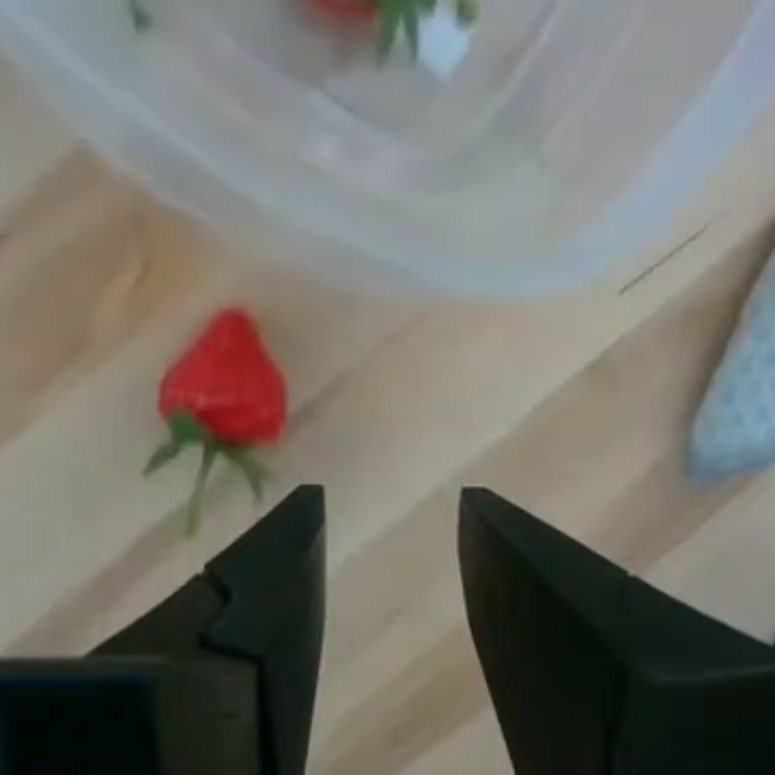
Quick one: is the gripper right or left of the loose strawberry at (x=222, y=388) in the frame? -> Right.
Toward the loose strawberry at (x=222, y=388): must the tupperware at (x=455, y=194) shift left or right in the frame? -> Left.
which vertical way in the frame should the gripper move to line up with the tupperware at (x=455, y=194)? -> Up.
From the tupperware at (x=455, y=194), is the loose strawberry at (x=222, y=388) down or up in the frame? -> Down.
